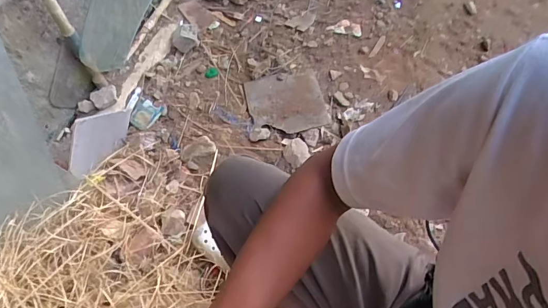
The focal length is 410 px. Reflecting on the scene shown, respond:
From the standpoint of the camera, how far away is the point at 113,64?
1.189m

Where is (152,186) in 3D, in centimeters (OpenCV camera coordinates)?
(-30.7, 8.2, 103.0)

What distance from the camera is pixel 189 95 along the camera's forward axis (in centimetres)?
120.3

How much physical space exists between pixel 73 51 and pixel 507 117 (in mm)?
1049

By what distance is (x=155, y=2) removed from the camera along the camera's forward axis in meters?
1.363

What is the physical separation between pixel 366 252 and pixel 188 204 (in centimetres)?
58.5

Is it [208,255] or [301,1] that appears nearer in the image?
[208,255]

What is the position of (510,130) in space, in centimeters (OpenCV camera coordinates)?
(15.1, -1.5, 26.4)

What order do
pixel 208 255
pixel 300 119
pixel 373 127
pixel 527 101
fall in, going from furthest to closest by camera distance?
pixel 300 119 > pixel 208 255 > pixel 373 127 > pixel 527 101

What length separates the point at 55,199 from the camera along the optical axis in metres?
0.914

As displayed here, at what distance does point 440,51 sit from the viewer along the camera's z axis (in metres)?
1.285

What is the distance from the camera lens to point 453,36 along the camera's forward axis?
1319 mm

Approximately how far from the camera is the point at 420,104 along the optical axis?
34.0 centimetres

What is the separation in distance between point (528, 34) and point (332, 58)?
64.1 cm

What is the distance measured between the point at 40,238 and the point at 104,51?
21.12 inches

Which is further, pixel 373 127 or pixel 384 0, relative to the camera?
pixel 384 0

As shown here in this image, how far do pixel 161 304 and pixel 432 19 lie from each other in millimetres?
1185

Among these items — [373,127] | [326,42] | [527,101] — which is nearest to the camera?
[527,101]

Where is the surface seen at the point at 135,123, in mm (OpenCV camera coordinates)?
(-385, -86, 1127)

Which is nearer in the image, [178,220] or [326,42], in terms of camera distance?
[178,220]

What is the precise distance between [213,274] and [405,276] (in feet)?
1.453

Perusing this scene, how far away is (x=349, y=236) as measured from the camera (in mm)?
513

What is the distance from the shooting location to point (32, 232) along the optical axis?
86.0cm
